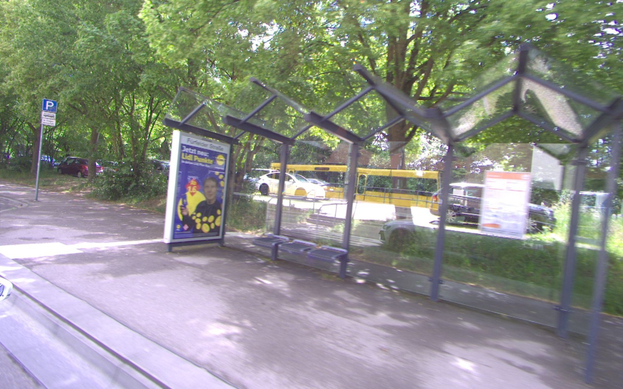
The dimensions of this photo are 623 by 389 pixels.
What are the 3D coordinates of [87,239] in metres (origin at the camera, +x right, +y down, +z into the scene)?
(-4.53, 0.69, 6.43)

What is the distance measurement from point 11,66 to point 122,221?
8566 millimetres

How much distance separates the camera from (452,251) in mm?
8074

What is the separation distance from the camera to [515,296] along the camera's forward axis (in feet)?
18.8

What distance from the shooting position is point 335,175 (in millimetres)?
33329

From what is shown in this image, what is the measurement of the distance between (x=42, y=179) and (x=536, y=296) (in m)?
27.0

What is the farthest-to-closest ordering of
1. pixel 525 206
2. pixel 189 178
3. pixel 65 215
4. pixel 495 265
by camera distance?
pixel 65 215
pixel 495 265
pixel 189 178
pixel 525 206

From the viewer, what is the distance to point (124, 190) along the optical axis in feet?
47.8

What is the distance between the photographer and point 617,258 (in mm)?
7193

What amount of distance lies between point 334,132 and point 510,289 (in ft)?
14.5

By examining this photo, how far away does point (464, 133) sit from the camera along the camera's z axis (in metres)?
4.40

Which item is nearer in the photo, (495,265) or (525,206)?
(525,206)

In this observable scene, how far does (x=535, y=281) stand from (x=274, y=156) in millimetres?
34651

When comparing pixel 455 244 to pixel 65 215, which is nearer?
pixel 455 244

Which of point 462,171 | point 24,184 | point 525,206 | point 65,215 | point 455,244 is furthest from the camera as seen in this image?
point 462,171

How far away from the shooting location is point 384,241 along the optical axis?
846cm

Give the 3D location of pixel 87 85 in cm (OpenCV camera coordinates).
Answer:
(-747, -376, 1063)

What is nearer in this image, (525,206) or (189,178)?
(525,206)

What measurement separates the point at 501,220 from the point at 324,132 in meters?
2.64

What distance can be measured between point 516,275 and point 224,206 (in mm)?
6439

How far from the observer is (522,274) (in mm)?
6853

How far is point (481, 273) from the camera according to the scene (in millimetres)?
6862

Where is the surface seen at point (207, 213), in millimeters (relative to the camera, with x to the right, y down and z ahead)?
(-2164, 203, 6573)
